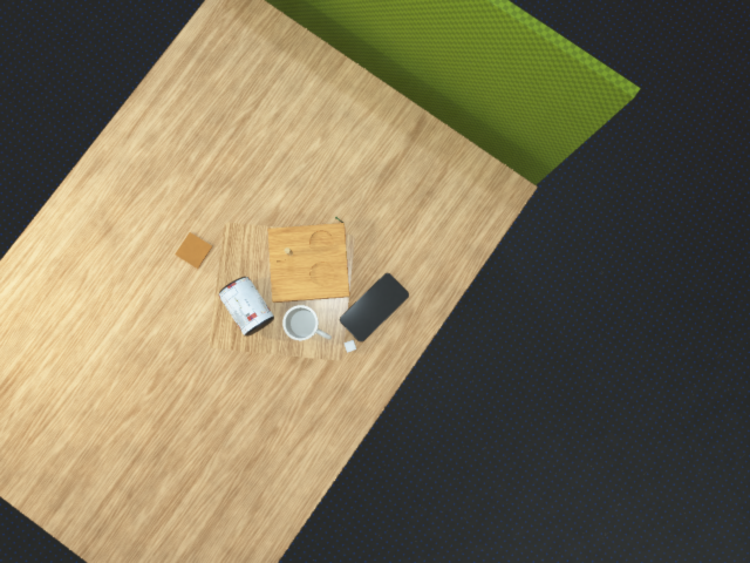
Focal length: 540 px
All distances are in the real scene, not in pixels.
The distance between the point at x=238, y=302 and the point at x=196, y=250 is 18cm.
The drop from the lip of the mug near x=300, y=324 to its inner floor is 6cm.
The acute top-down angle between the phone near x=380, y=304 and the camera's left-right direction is 44°.
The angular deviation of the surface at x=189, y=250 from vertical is 90°.
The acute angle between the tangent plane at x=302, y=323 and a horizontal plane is 0°.
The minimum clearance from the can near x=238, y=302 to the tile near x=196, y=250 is 9cm.
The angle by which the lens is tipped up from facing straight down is 6°.
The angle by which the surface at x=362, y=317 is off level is 0°.
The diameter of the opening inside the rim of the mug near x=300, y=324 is 6cm.
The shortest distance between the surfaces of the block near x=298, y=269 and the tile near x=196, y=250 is 13cm.
